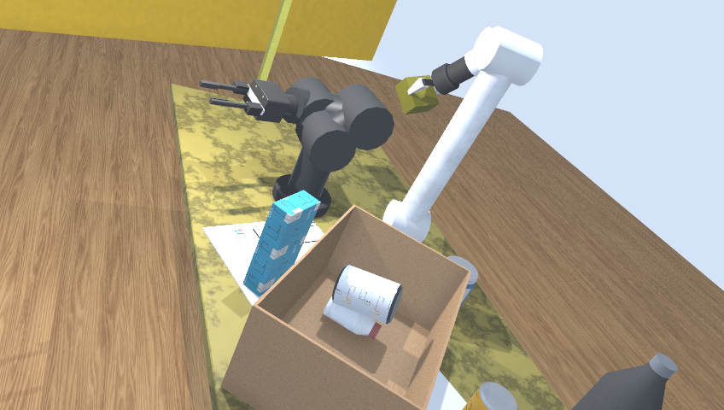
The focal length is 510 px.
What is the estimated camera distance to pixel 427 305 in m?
1.026

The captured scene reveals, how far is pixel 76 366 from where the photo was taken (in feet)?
5.182

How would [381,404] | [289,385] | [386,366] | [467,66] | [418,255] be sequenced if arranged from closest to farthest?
[381,404], [289,385], [386,366], [418,255], [467,66]

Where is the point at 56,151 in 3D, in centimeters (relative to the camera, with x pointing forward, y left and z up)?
(240.5, 143.8, 25.1)

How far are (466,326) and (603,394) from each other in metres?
0.409

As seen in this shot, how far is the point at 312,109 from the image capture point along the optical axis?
1165 mm

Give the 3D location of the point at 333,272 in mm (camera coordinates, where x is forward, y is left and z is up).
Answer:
(1076, 60, -141)

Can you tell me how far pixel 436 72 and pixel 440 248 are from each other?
1.493 feet

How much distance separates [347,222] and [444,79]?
1.560 feet

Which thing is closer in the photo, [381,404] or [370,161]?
[381,404]

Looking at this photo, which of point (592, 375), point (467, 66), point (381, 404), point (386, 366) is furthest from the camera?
point (592, 375)

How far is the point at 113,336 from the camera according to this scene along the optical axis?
1714mm

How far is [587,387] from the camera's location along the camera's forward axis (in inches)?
99.12

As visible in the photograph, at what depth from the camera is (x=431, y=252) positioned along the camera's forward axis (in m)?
0.980

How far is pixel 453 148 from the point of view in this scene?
1010 millimetres

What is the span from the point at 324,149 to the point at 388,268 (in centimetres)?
30.4

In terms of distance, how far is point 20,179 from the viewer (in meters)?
2.154

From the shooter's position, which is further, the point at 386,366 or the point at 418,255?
the point at 418,255

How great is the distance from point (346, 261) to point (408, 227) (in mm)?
168

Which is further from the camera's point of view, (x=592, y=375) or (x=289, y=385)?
(x=592, y=375)

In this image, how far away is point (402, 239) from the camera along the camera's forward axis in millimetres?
992

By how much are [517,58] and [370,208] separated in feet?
2.023

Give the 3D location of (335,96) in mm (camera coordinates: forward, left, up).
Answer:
(1185, 62, 253)
